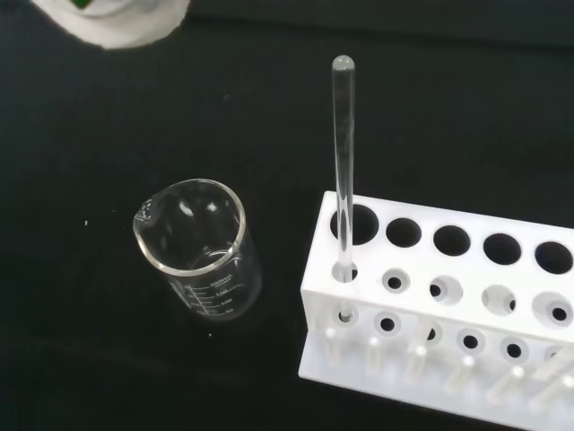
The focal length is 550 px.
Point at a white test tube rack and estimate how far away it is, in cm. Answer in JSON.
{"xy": [447, 304], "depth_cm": 31.1}
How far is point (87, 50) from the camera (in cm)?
56.8
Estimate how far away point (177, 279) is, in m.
0.337
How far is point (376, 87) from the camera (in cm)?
50.7
